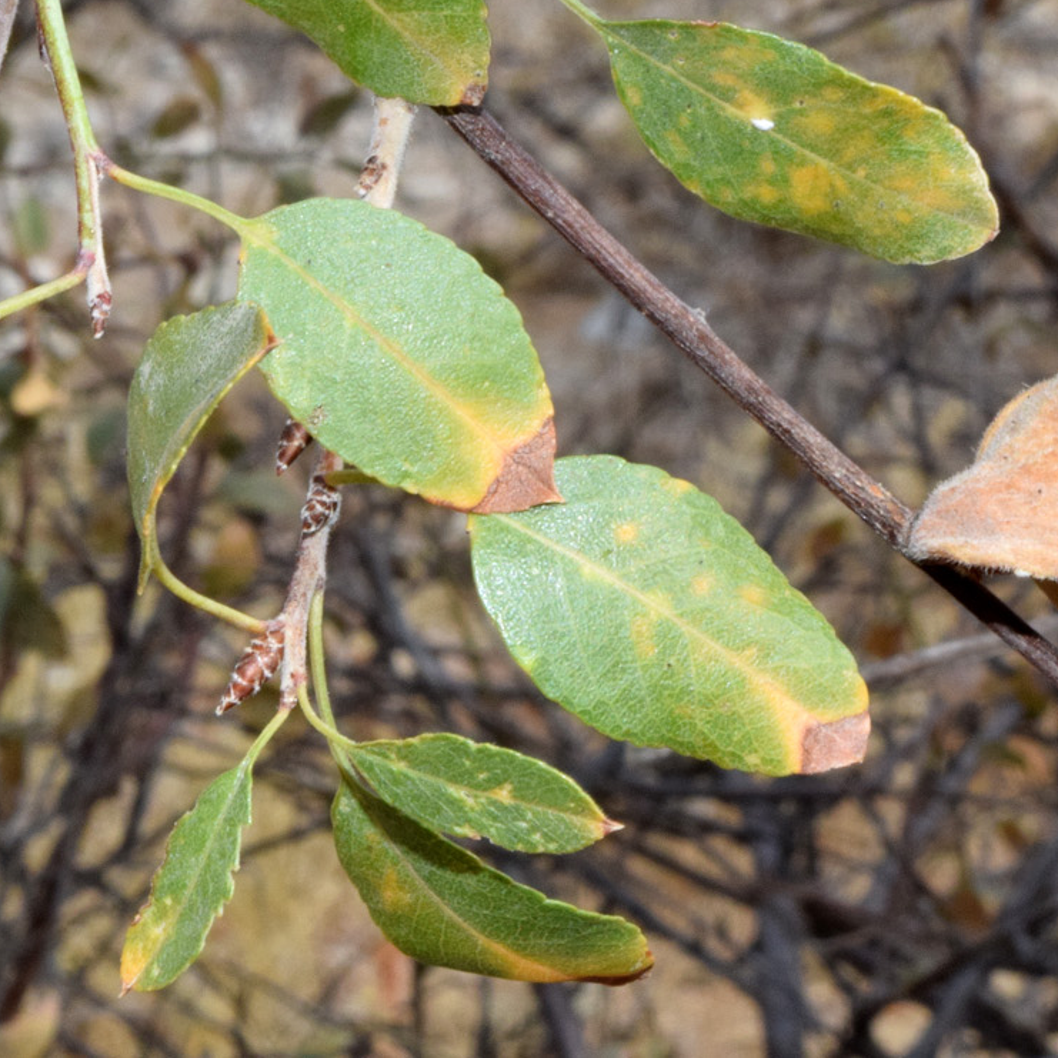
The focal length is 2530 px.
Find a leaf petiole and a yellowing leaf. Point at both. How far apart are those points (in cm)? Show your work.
Leaf petiole: at (182, 199), depth ≈ 10.0 cm
Yellowing leaf: at (667, 624), depth ≈ 9.8 cm
Difference across the image ≈ 2.5 cm
Depth difference = 10.0 - 9.8 = 0.2 cm
Total distance = √(difference across the image² + depth difference²) = √(2.5² + 0.2²) = 2.5 cm
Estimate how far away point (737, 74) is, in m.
0.10
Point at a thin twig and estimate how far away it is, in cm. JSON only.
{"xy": [950, 578], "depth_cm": 9.7}
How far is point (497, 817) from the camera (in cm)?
10.1
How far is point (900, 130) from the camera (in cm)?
9.9
